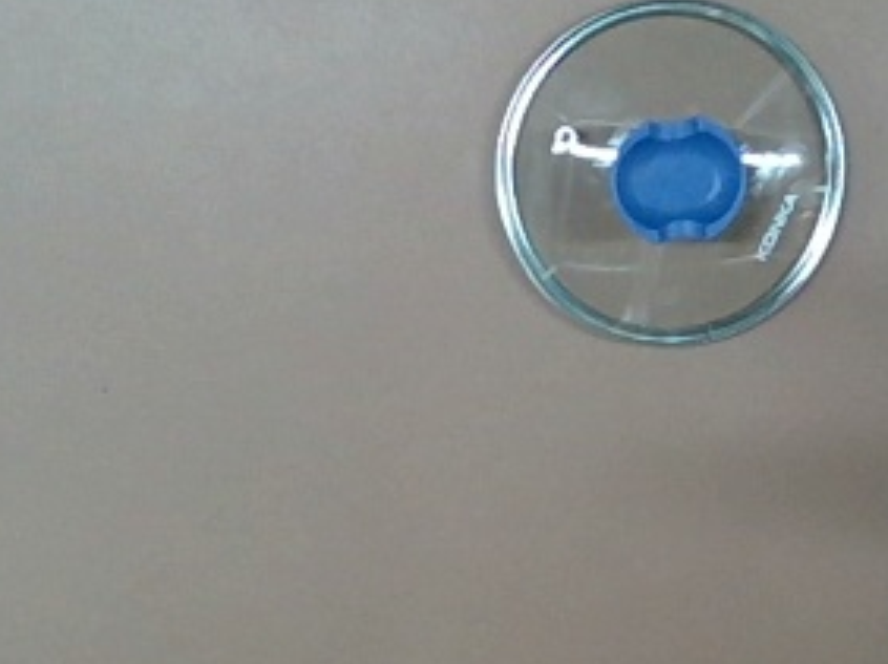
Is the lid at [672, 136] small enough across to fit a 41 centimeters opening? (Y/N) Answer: Y.
